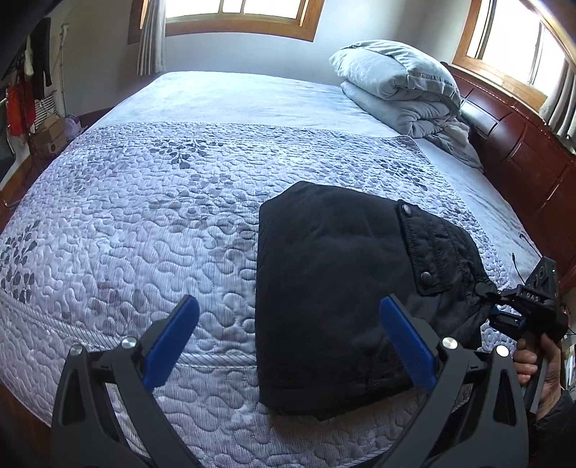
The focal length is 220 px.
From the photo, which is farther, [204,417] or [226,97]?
[226,97]

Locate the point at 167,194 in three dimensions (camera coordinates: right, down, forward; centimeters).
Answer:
(-21.0, -7.8, 34.5)

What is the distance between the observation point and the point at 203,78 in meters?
0.961

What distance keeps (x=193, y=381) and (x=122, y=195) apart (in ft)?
1.113

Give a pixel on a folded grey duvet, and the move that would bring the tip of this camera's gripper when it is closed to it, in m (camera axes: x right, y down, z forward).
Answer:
(400, 86), offset (0.524, -0.748, 0.640)

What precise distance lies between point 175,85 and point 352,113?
0.926m

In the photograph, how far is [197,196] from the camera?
1.170ft

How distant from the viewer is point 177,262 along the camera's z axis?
10.40 inches

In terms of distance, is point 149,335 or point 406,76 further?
point 406,76

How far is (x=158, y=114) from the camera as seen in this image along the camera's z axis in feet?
2.023

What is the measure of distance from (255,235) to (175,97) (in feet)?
2.909

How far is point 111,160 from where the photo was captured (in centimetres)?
40.1

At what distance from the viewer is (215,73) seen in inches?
40.64

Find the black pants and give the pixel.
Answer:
[342,270]

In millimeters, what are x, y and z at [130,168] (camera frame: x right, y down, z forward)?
(-349, -157, 387)

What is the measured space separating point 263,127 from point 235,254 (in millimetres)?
492

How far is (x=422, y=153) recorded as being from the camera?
689 mm

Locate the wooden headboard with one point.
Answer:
(522, 151)

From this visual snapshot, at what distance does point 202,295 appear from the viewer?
245 millimetres

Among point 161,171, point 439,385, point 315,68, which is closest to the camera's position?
point 439,385

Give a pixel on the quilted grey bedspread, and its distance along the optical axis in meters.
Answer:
(144,216), 0.301 meters
